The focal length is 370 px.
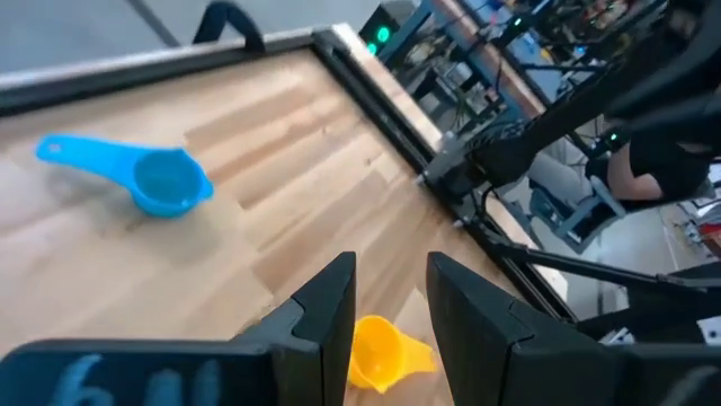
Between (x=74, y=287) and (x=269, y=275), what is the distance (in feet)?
0.554

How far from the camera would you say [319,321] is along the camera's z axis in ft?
0.212

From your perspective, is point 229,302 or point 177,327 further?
point 229,302

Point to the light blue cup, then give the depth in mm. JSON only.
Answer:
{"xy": [163, 181], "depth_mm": 354}

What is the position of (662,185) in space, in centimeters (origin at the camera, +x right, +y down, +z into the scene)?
(137.0, -9.4, 164.5)

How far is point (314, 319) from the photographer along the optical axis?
65 mm

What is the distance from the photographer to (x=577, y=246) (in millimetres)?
2203

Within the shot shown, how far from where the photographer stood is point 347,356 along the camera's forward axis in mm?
88

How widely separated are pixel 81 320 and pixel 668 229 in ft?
21.805

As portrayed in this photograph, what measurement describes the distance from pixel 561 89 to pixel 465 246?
1539mm

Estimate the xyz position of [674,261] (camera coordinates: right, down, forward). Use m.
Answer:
(3.998, 0.703, 4.628)

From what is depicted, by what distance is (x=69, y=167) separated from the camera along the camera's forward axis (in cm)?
32.8

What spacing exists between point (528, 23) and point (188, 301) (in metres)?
1.664

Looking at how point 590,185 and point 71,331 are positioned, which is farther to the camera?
point 590,185

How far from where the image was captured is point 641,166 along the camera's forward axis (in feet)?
5.473

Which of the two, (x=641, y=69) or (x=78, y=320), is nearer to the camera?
(x=78, y=320)

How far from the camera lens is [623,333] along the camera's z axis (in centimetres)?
62.4

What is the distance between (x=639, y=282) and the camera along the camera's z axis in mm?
581
